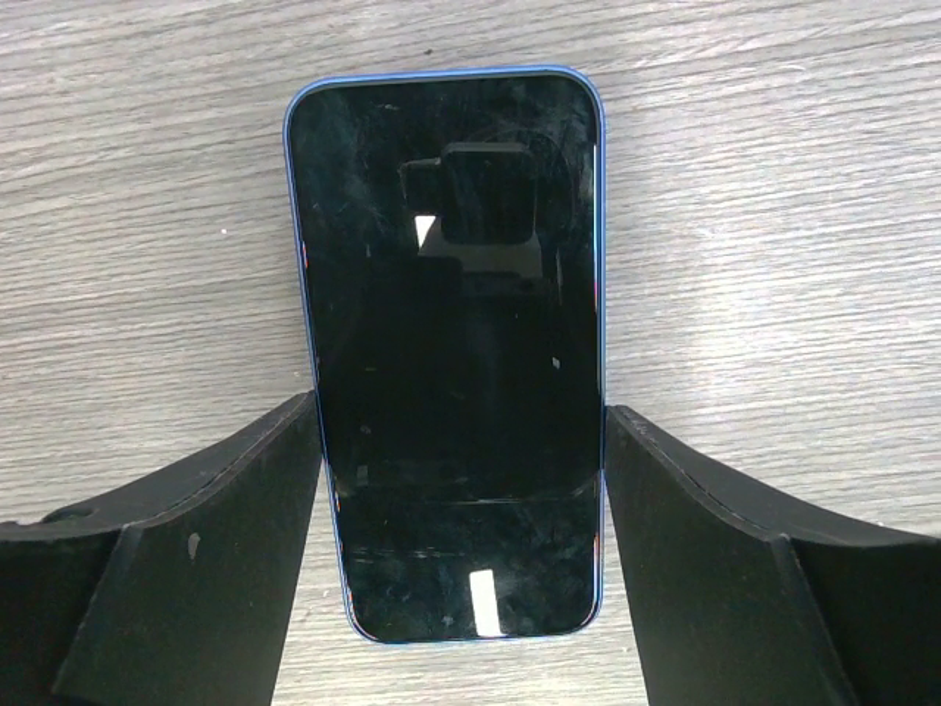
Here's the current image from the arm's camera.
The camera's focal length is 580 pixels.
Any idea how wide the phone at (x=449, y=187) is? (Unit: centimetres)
Close to 7 centimetres.
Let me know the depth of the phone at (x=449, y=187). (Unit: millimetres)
Approximately 126 millimetres.
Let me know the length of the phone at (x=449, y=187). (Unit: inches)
About 6 inches, I think.
